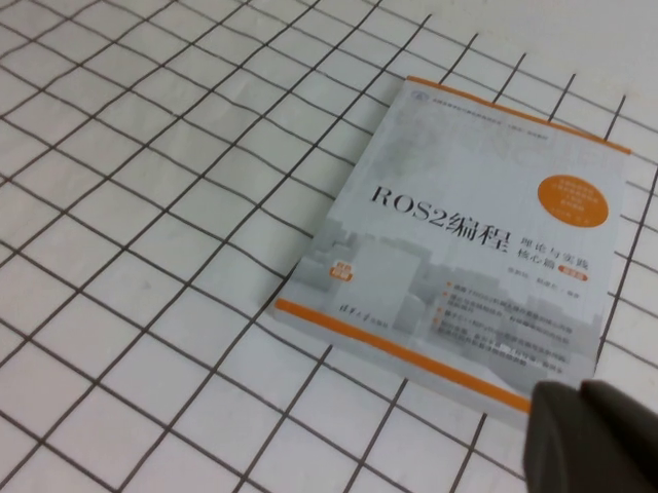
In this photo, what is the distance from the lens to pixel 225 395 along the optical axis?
34.7 cm

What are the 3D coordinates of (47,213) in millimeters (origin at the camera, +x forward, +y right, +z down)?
(404, -179, -33)

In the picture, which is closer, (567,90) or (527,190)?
(527,190)

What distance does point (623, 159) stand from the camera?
48.9 cm

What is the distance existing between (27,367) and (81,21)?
12.71 inches

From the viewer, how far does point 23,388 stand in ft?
1.095

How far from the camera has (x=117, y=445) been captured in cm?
32.3

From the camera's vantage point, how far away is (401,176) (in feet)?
1.474

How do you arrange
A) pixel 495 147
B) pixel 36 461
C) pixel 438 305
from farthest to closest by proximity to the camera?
pixel 495 147 > pixel 438 305 > pixel 36 461

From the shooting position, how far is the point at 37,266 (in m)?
0.379

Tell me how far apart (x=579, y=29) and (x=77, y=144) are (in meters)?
0.433

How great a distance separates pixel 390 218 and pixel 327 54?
0.661ft

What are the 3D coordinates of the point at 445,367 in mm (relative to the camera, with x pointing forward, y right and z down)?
(359, 71, 61)

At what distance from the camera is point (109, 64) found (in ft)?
1.635

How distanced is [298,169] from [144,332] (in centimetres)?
17.0

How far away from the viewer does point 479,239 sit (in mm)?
420

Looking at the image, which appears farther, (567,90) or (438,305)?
(567,90)

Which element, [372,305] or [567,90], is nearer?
[372,305]

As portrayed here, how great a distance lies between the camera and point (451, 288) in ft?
1.289

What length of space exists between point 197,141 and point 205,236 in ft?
0.299

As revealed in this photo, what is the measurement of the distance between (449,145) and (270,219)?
0.506ft

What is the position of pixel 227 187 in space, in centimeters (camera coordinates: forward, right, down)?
(43.9, -6.8, -5.4)

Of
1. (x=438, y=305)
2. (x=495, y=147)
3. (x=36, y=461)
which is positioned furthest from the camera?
(x=495, y=147)
